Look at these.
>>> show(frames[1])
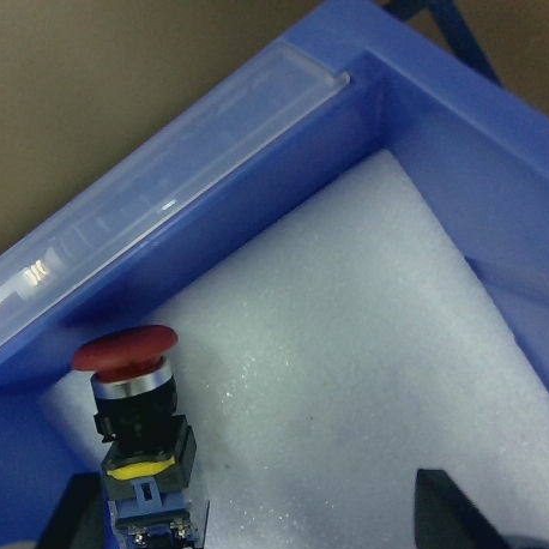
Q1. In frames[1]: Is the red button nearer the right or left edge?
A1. Left

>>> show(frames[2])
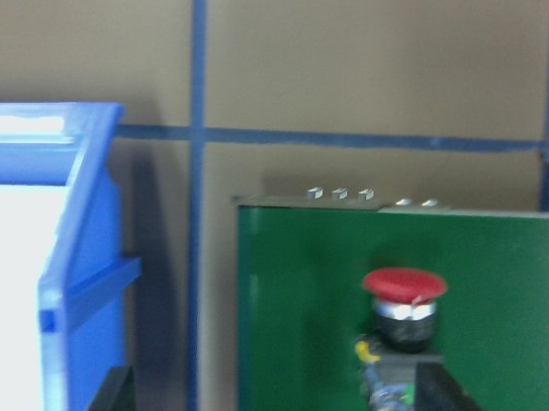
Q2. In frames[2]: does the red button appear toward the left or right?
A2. Right

